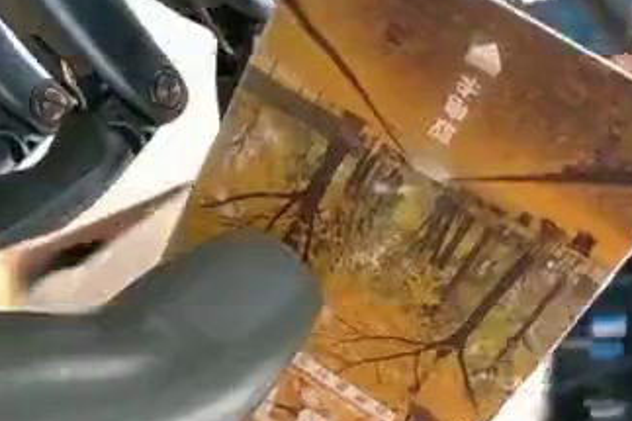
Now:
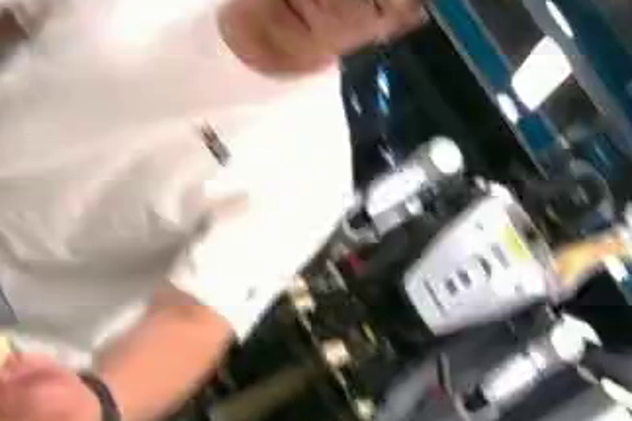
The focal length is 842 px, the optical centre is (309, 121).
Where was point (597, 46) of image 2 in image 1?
out of view
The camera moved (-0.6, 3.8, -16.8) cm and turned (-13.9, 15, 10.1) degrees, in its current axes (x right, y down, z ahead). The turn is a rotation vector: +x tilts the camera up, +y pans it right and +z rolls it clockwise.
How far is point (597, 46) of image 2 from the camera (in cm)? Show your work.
Same point in image 1: out of view, so can't triangulate
Estimated depth ≈ 391.9 cm
